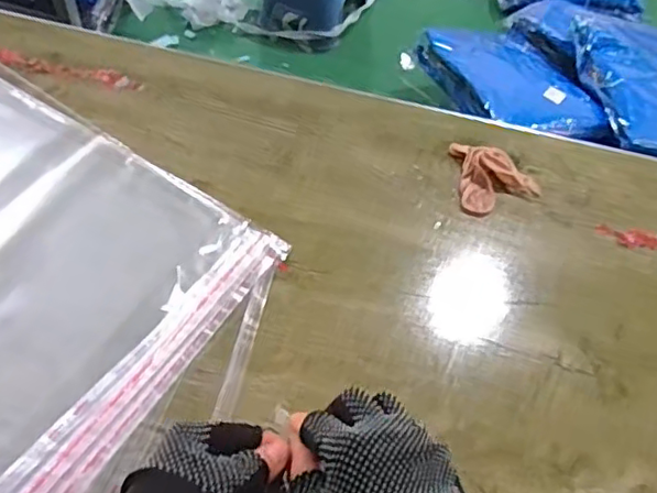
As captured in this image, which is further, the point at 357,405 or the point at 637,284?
the point at 637,284

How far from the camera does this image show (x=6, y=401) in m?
0.472

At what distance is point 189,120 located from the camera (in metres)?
0.643

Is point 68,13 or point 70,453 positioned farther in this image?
point 68,13

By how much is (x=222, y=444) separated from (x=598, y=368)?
0.299 m

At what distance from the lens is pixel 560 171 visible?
0.638 metres

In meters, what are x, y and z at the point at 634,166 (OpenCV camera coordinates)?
(0.301, -0.079, 0.653)

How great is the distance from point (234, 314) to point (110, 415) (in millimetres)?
115

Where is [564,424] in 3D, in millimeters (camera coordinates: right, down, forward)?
(171, 128, 494)

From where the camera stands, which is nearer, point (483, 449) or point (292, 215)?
point (483, 449)

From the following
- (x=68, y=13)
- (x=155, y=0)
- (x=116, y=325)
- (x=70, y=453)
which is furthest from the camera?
(x=155, y=0)

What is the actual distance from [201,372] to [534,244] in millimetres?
299

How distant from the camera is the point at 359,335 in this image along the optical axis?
0.522 metres

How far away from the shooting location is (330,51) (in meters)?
1.399

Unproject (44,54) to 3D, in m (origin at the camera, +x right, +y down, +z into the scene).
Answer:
(-0.300, -0.203, 0.687)

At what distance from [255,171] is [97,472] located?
0.941 ft

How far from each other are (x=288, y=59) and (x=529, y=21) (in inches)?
19.68

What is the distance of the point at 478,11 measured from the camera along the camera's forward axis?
5.106ft

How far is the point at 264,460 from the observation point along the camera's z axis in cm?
39.6

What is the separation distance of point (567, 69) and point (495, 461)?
3.199 ft

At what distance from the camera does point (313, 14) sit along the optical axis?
140.4 centimetres

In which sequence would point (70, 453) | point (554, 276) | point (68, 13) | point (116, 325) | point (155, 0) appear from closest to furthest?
point (70, 453), point (116, 325), point (554, 276), point (68, 13), point (155, 0)

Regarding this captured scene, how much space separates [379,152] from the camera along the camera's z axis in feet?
2.069
